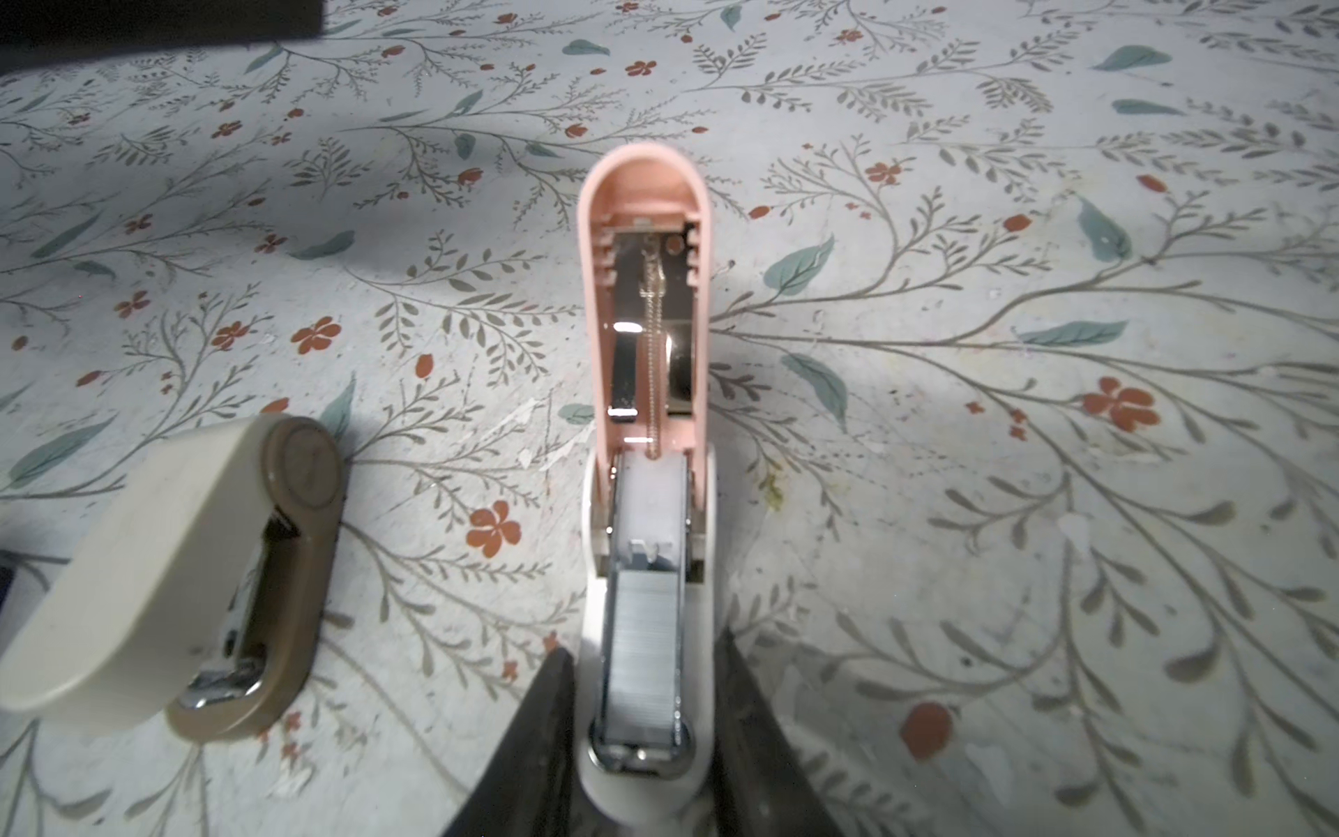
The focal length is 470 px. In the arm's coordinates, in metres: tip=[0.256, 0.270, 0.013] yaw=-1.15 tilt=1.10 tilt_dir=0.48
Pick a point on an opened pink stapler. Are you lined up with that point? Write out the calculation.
Opened pink stapler: at (644, 478)
Going straight down, the gripper lands at: (639, 675)
Offset right in the picture ≈ 0.003 m
Offset up in the picture ≈ 0.031 m
Picture right, in the arm's axes = (cos(yaw), sin(yaw)) = (cos(-1.15), sin(-1.15)) = (0.408, -0.913)
Picture up, in the arm's axes = (-sin(yaw), cos(yaw)) = (0.913, 0.408)
Move = offset right × picture right + offset up × picture up = 0.003 × (0.408, -0.913) + 0.031 × (0.913, 0.408) = (0.030, 0.010) m
Target = tip + move = (0.256, 0.270) + (0.030, 0.010) = (0.286, 0.280) m
Distance to move = √(0.030² + 0.010²) = 0.032 m
Lined up (within 0.02 m)? 0.032 ≥ 0.02, so no
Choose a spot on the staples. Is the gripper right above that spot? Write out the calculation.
Staples: at (646, 653)
Going straight down, the gripper lands at: (639, 675)
Offset right in the picture ≈ 0.003 m
Offset up in the picture ≈ 0.001 m
Picture right, in the arm's axes = (cos(yaw), sin(yaw)) = (cos(-1.15), sin(-1.15)) = (0.408, -0.913)
Picture up, in the arm's axes = (-sin(yaw), cos(yaw)) = (0.913, 0.408)
Move = offset right × picture right + offset up × picture up = 0.003 × (0.408, -0.913) + 0.001 × (0.913, 0.408) = (0.002, -0.002) m
Target = tip + move = (0.256, 0.270) + (0.002, -0.002) = (0.258, 0.268) m
Distance to move = √(0.002² + (-0.002)²) = 0.003 m
Lined up (within 0.02 m)? 0.003 < 0.02, so yes
